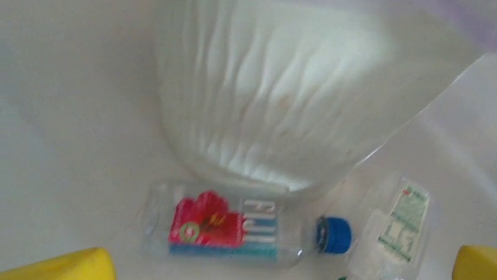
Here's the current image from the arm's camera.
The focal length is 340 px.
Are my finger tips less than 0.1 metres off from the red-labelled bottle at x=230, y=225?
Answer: No
